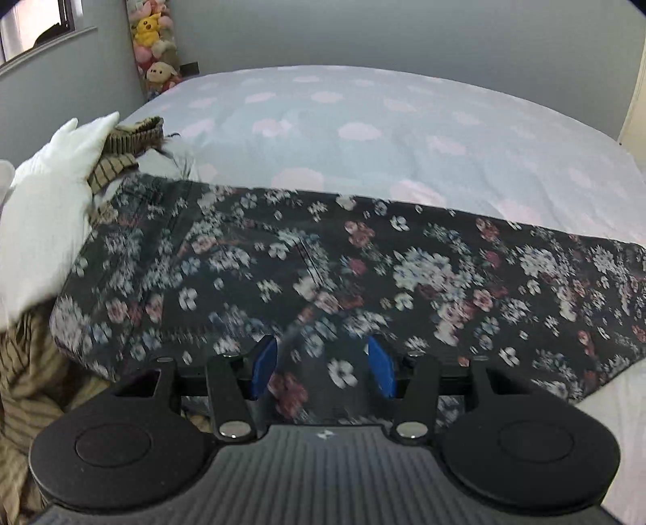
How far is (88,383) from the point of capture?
16.4 cm

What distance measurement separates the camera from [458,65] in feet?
4.04

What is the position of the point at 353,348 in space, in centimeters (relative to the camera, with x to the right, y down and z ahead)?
(2.1, 5.6, 19.7)

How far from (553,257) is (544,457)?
12.76 inches

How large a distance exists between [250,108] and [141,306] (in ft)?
1.66

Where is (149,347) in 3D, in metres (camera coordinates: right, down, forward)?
(-0.130, 0.061, 0.190)

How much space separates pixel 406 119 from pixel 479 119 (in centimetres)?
20.3

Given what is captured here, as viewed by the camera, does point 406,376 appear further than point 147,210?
No

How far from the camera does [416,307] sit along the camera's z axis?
23.8 cm

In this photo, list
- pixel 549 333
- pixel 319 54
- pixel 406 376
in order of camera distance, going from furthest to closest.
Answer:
pixel 319 54 > pixel 549 333 > pixel 406 376

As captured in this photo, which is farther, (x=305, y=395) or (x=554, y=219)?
(x=554, y=219)

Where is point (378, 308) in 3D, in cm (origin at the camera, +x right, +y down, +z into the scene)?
(4.5, 3.4, 23.6)

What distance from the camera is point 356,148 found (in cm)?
42.7

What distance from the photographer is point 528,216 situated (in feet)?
1.11

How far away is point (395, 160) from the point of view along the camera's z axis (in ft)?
1.34

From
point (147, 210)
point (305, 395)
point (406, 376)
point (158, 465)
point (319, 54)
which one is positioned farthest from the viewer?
point (319, 54)

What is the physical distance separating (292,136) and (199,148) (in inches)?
6.36

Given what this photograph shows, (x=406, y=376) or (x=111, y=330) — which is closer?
(x=406, y=376)

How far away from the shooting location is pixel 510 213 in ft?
1.11

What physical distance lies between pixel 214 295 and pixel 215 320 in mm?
22

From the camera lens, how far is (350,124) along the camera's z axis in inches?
19.22

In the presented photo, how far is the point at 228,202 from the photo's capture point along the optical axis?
28.7 cm

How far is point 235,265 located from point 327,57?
1621 mm
